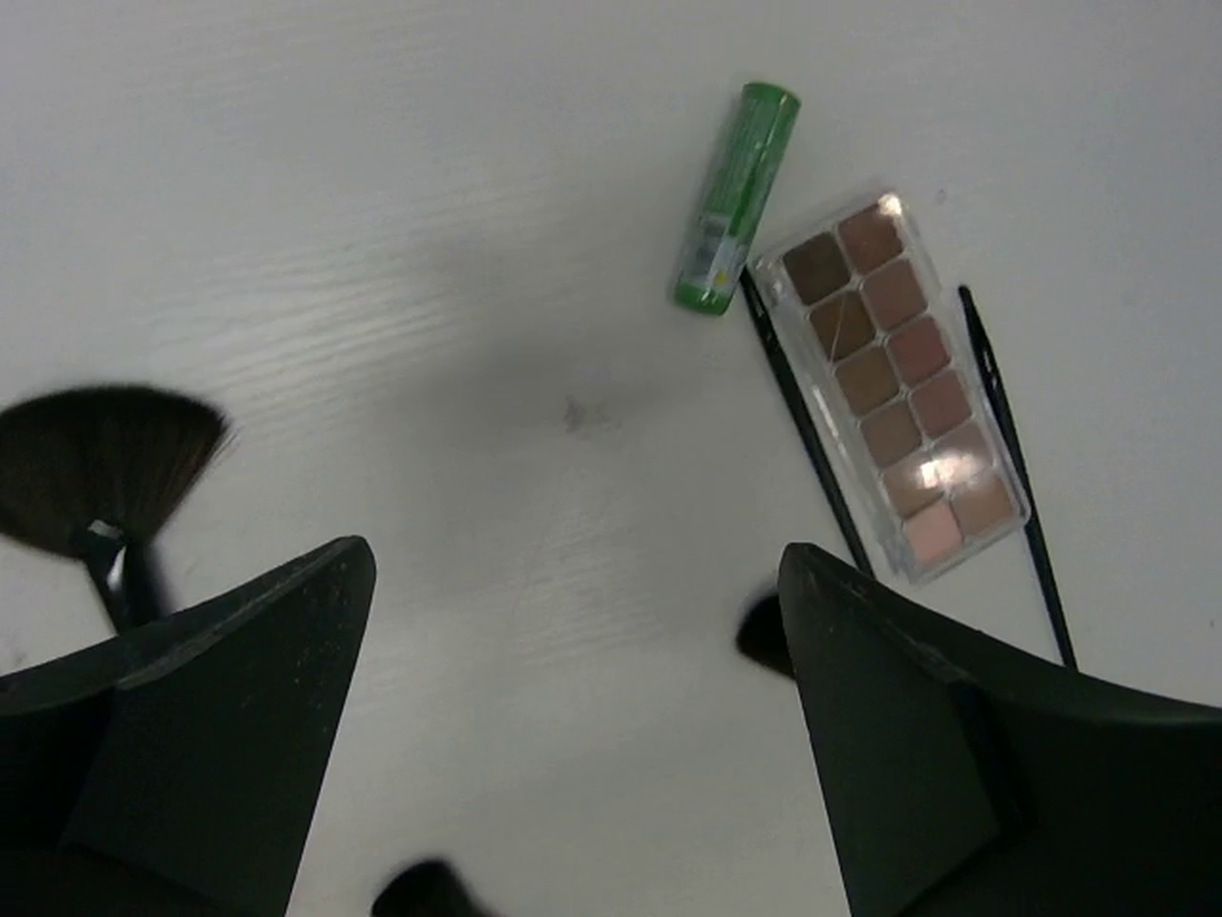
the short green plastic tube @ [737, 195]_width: 0.019 m.
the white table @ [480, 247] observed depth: 0.228 m.
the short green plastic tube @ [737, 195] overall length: 0.071 m.
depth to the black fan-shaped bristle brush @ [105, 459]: 0.220 m.
